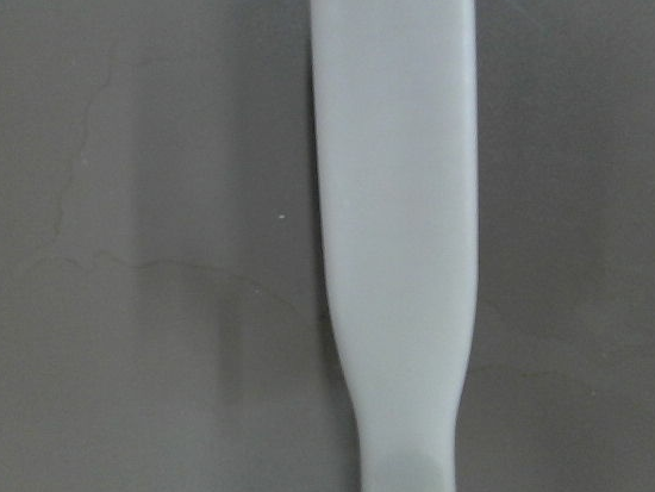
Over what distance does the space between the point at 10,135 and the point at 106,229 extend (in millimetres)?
47

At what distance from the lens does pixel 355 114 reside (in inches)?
5.34

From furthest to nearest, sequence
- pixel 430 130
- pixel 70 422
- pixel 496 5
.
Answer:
pixel 70 422 > pixel 496 5 > pixel 430 130

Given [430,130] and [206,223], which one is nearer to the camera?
[430,130]

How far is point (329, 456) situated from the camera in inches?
7.85

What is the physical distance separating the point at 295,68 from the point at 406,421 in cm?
11.8

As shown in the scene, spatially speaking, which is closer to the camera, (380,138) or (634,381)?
(380,138)

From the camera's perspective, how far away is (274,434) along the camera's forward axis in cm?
20.0

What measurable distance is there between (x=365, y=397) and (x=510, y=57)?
12.0 centimetres

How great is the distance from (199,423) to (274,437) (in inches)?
1.10

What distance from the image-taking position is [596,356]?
19.1cm

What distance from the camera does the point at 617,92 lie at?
18.1 cm

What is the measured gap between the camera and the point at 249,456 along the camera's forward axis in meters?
0.201

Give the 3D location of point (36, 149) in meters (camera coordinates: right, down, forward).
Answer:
(-0.102, -0.034, 0.194)

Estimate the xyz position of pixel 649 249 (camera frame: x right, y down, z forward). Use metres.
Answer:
(0.109, 0.001, 0.186)

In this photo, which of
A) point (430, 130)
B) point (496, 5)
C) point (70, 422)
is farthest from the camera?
point (70, 422)

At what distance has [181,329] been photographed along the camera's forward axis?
19.8 centimetres

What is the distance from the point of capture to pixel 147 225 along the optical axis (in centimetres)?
19.5

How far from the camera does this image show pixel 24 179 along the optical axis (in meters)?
0.195

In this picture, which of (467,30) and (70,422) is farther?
(70,422)

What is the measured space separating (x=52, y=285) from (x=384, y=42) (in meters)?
0.146

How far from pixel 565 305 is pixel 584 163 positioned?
0.159 feet

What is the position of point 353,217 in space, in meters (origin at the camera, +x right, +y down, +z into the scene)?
(0.006, -0.007, 0.139)
